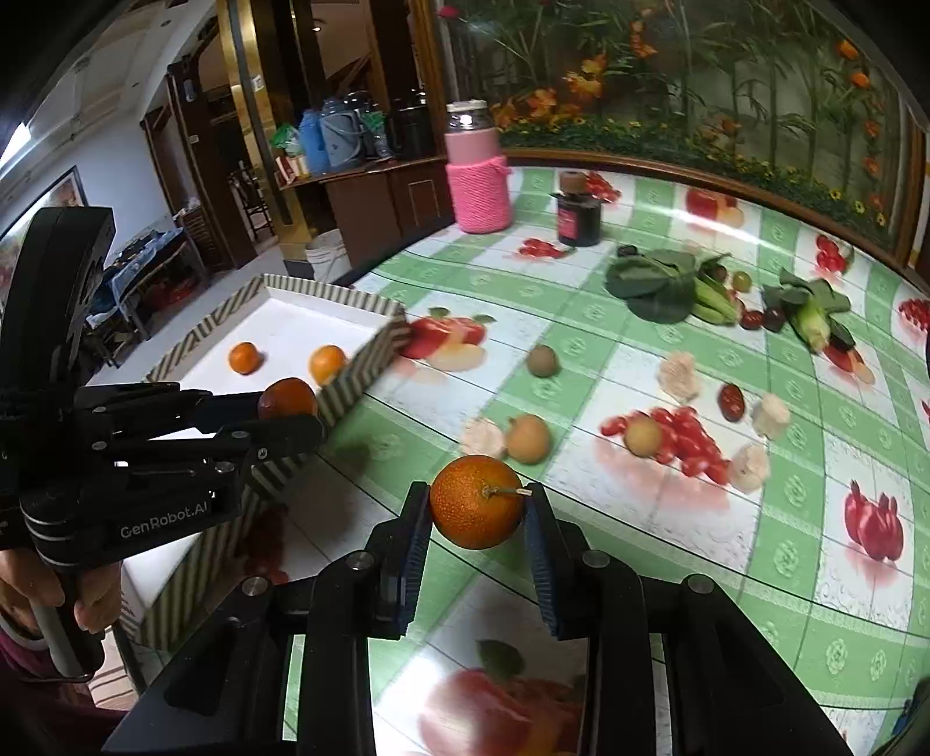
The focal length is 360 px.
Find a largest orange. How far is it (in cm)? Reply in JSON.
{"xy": [476, 518], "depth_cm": 10.2}
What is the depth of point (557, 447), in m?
0.21
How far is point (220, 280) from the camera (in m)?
2.78
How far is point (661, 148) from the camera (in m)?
0.84
